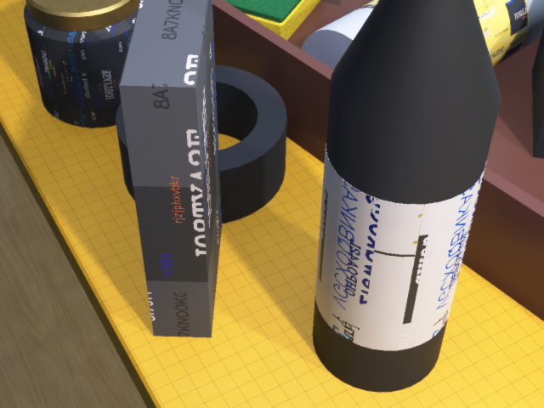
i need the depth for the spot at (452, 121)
Approximately 369mm.
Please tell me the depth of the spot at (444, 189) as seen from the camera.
Approximately 393mm.
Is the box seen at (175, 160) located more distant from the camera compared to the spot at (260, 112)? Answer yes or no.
No.
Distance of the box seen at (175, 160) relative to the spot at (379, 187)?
Approximately 101mm.
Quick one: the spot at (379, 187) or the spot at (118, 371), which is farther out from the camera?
The spot at (118, 371).
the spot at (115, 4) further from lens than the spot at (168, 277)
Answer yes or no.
Yes.
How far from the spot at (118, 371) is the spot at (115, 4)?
Approximately 938mm.
